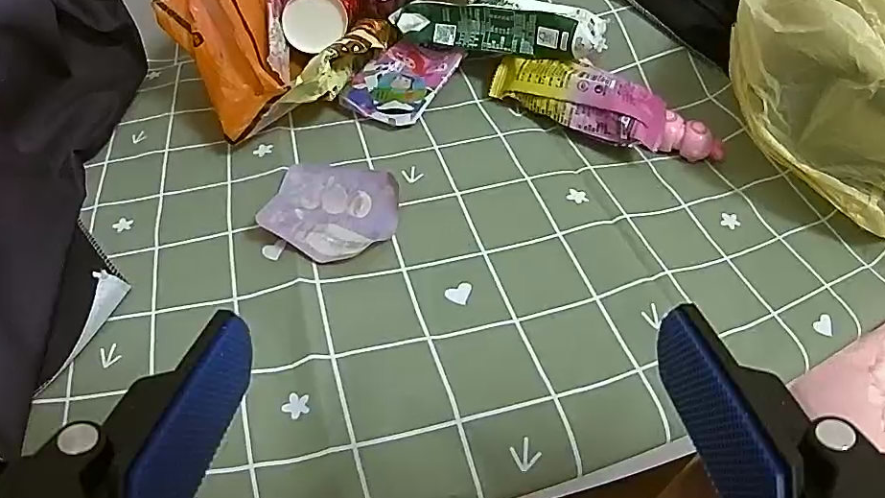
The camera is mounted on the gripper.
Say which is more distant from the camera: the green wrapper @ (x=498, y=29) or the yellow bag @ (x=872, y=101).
the green wrapper
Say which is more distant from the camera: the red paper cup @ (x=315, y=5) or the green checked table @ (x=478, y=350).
the red paper cup
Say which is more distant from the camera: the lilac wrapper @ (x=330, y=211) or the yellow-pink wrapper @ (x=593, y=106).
the yellow-pink wrapper
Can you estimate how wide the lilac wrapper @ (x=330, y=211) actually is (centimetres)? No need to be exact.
8 cm
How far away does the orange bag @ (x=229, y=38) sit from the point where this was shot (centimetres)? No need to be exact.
38 cm
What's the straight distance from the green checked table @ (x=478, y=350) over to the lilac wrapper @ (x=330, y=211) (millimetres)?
125 mm
